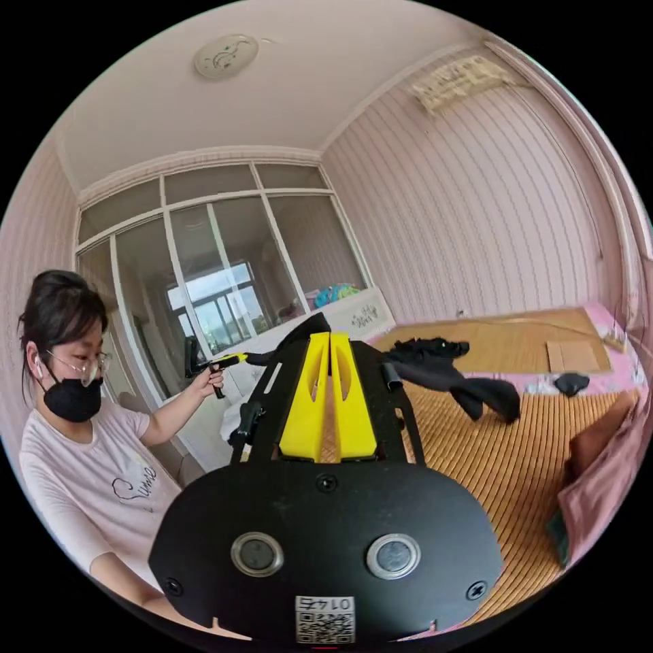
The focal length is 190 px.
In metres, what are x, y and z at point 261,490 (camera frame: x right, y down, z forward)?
(-0.018, 0.044, 0.041)

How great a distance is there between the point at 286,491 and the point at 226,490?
0.059 feet

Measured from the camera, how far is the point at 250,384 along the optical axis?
140.6cm

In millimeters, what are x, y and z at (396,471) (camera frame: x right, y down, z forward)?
(21, 40, 45)

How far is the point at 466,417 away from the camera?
0.620 m

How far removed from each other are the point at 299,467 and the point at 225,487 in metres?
0.023

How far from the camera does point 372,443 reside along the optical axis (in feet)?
0.194

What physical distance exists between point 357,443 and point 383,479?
17 millimetres

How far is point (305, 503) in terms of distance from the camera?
3.9cm

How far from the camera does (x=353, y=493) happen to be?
4.1cm

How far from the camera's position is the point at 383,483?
0.139 ft

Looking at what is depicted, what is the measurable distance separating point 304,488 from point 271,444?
0.070ft

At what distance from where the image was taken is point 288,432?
0.063m

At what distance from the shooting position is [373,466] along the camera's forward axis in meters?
0.047

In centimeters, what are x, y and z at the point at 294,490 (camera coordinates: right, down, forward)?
(-0.9, 4.3, 4.2)

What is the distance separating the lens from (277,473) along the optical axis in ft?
0.149
